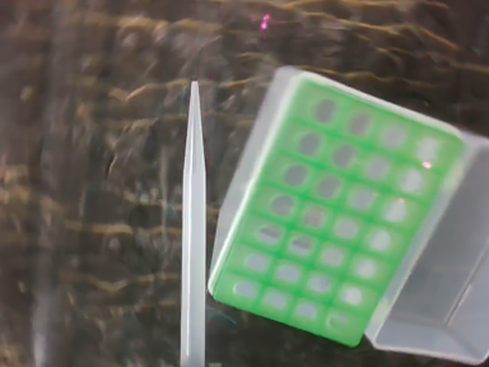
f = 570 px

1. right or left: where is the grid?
right
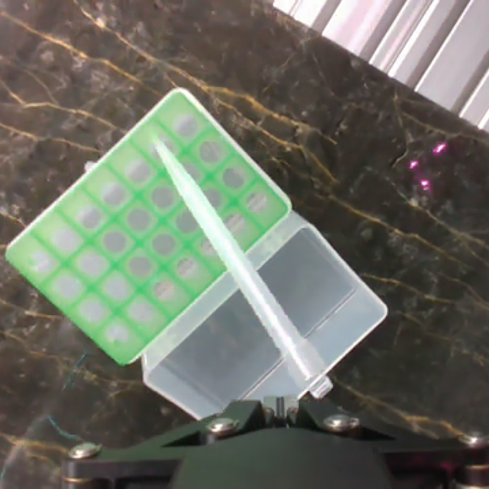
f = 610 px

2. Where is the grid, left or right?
left
